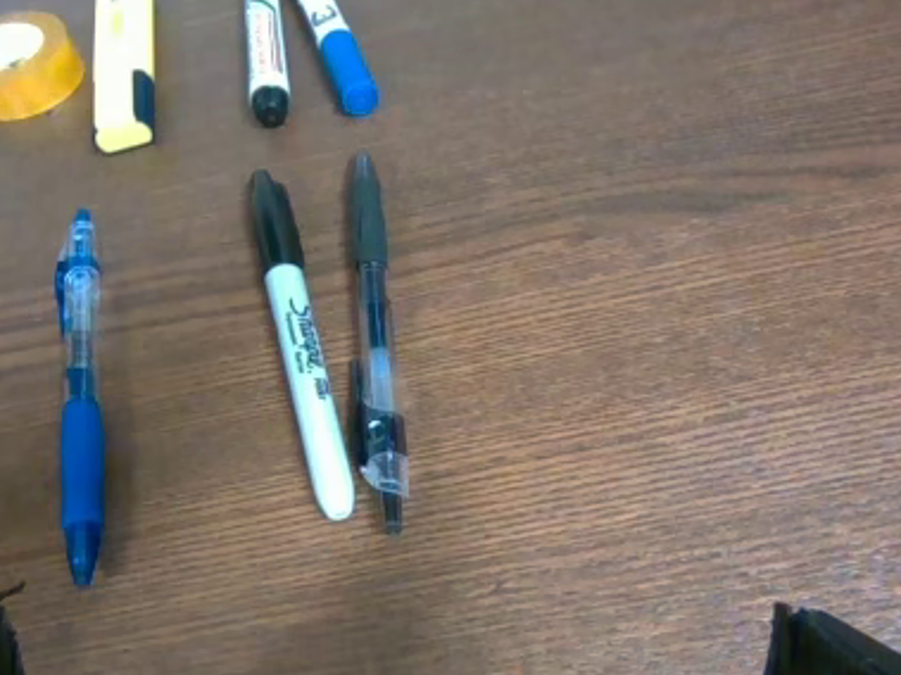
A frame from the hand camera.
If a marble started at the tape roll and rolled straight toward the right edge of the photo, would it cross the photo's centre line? yes
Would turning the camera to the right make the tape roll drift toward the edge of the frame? yes
